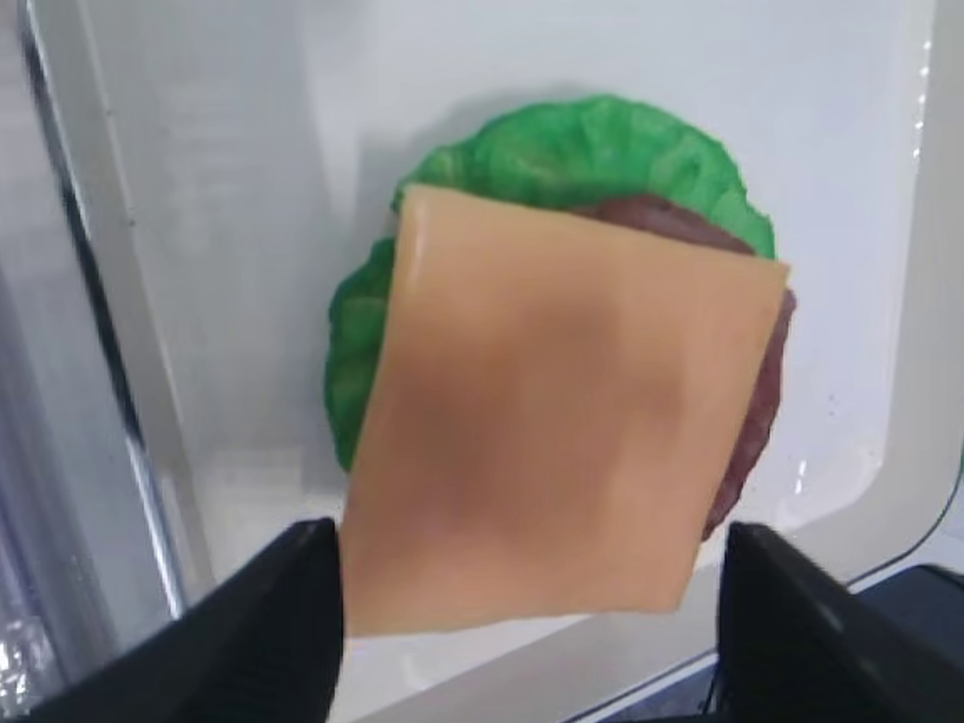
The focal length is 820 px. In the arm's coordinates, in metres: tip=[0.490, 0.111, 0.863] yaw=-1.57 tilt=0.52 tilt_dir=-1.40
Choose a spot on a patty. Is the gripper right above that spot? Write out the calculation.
Patty: at (646, 213)
Spot straight below the gripper: (448, 480)
Error right in the image ≈ 0.046 m
Error up in the image ≈ 0.044 m
Image right, in the arm's axes = (cos(yaw), sin(yaw)) = (cos(-1.57), sin(-1.57)) = (0.001, -1.000)
Image up, in the arm's axes = (-sin(yaw), cos(yaw)) = (1.000, 0.001)
Move = error right × image right + error up × image up = 0.046 × (0.001, -1.000) + 0.044 × (1.000, 0.001) = (0.044, -0.046) m
New position = tip + move = (0.490, 0.111) + (0.044, -0.046) = (0.534, 0.065) m
Distance to move = √(0.044² + (-0.046)²) = 0.064 m
Lined up (within 0.02 m)? 0.064 ≥ 0.02, so no
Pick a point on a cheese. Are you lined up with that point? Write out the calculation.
Cheese: at (571, 358)
Spot straight below the gripper: (448, 480)
Error right in the image ≈ 0.025 m
Error up in the image ≈ 0.020 m
Image right, in the arm's axes = (cos(yaw), sin(yaw)) = (cos(-1.57), sin(-1.57)) = (0.001, -1.000)
Image up, in the arm's axes = (-sin(yaw), cos(yaw)) = (1.000, 0.001)
Move = error right × image right + error up × image up = 0.025 × (0.001, -1.000) + 0.020 × (1.000, 0.001) = (0.020, -0.025) m
New position = tip + move = (0.490, 0.111) + (0.020, -0.025) = (0.510, 0.086) m
Distance to move = √(0.020² + (-0.025)²) = 0.032 m
Lined up (within 0.02 m)? 0.032 ≥ 0.02, so no
